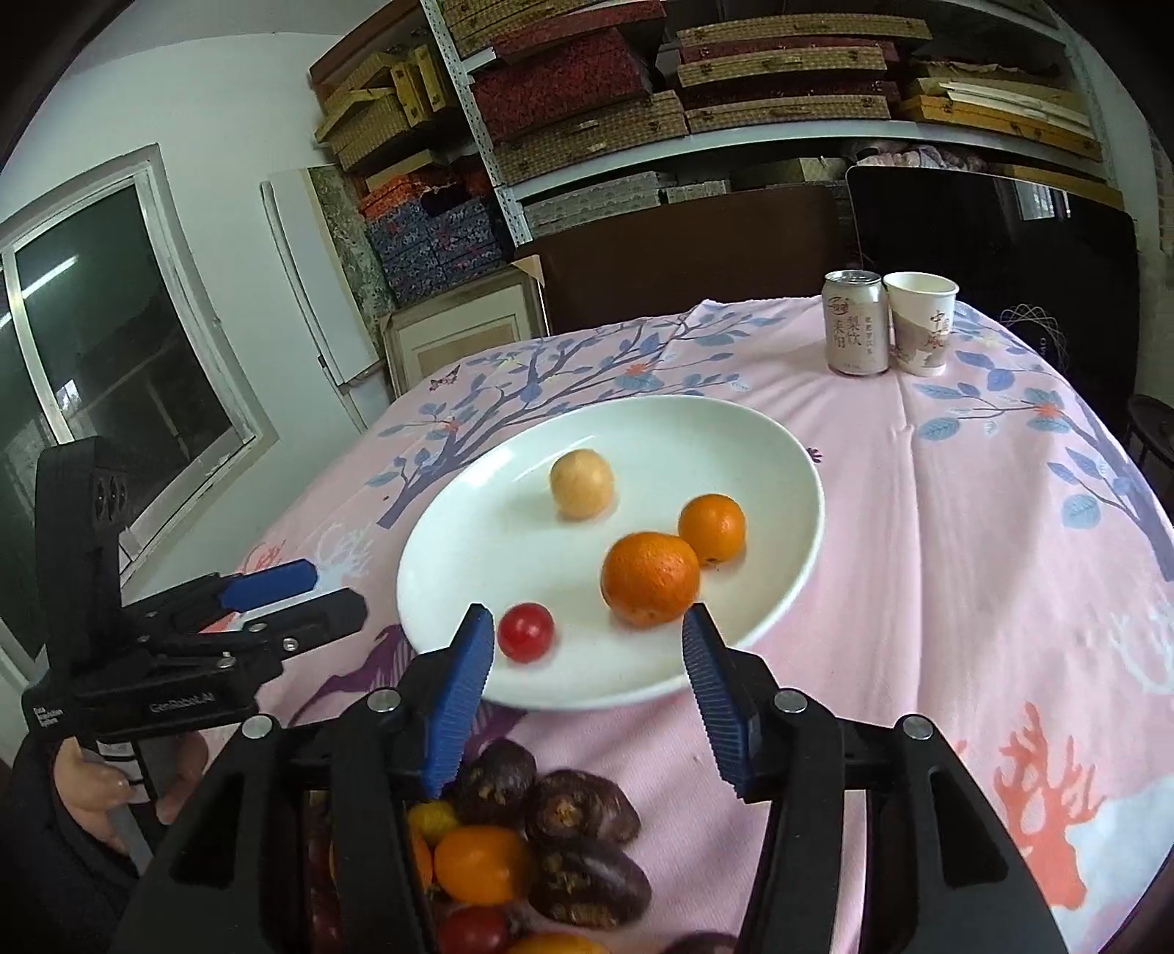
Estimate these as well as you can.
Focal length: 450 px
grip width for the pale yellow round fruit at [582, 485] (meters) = 0.041
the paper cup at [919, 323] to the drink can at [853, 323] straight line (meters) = 0.063
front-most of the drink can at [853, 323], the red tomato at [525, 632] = red tomato
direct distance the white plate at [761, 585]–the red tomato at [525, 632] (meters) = 0.116
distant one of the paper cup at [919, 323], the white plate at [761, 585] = paper cup
